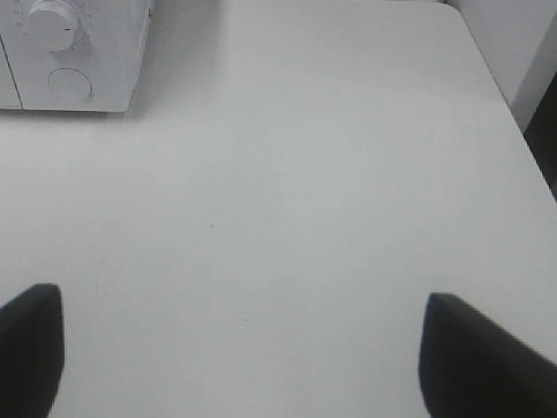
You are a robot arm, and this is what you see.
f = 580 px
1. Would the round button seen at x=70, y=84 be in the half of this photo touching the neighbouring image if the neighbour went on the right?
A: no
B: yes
A: no
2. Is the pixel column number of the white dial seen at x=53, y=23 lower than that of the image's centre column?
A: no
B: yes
B: yes
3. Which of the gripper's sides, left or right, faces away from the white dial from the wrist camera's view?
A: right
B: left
A: right
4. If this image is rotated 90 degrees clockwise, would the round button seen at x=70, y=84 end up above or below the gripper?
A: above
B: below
A: above
